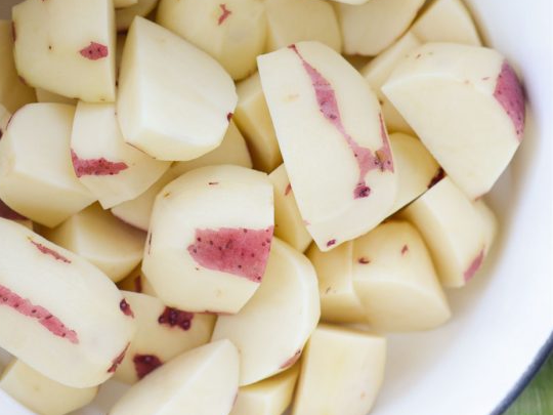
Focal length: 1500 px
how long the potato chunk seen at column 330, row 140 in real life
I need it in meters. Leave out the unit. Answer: 0.066
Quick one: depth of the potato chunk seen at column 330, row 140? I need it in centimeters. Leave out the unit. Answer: 49.3
